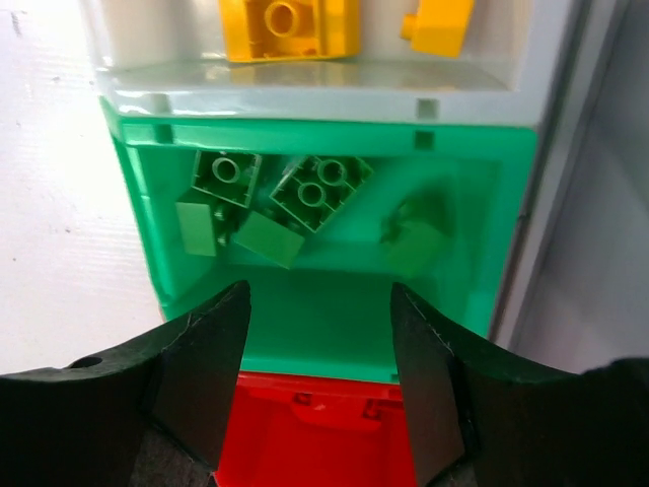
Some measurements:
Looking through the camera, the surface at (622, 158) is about 18.9 cm away.
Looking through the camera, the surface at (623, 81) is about 18.1 cm away.
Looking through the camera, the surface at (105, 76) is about 16.0 cm away.
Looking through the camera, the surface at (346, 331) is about 20.3 cm away.
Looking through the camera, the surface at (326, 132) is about 13.1 cm away.
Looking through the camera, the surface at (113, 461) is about 6.4 cm away.
